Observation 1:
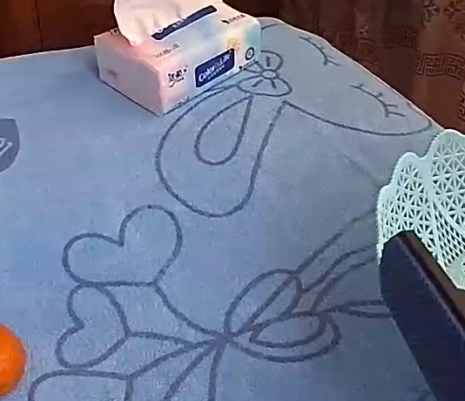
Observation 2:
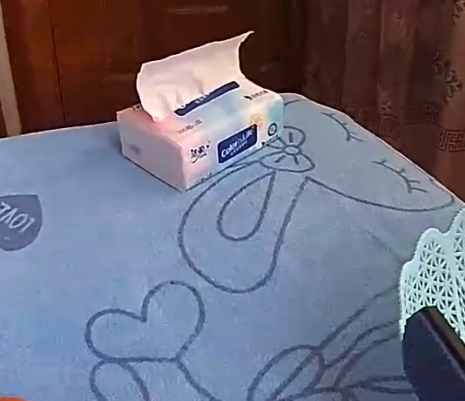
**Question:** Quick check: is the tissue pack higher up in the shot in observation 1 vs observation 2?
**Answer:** Yes.

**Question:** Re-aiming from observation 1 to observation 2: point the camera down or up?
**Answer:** Up.

